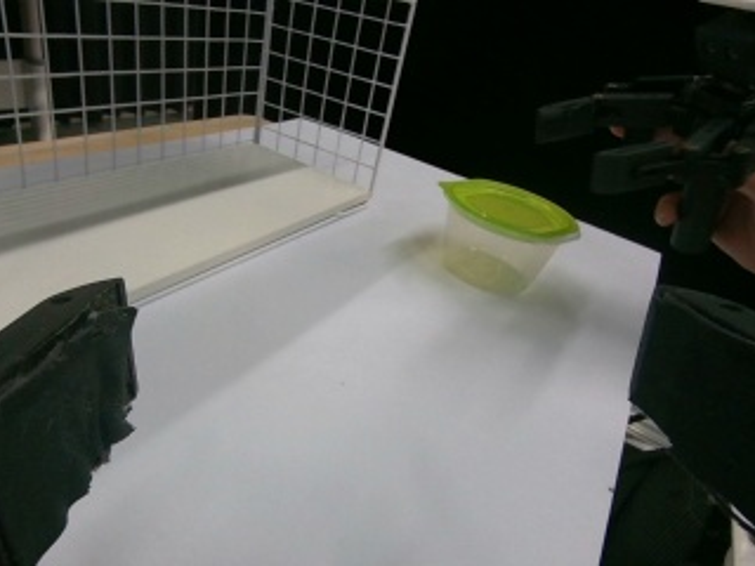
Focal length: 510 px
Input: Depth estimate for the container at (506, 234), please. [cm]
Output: It's about 38.5 cm away.
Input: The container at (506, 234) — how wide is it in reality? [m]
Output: About 0.102 m, judging by the image.
